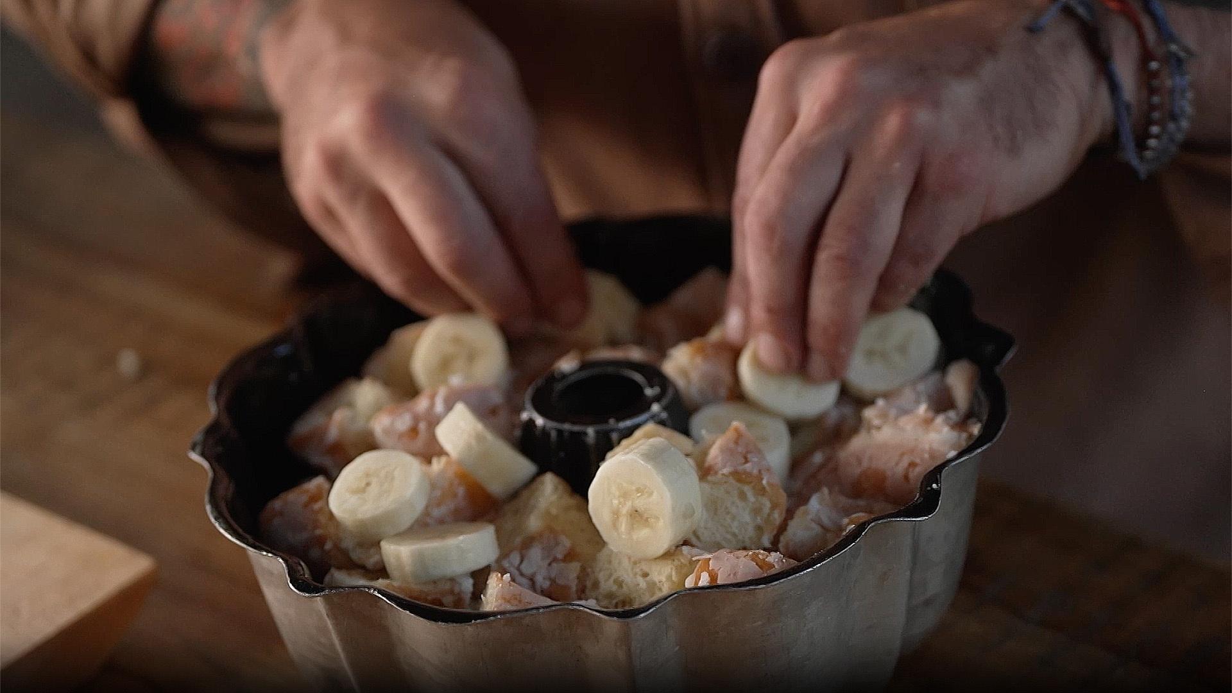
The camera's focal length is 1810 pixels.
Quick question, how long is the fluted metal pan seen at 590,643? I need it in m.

0.222

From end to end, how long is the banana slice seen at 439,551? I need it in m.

0.034

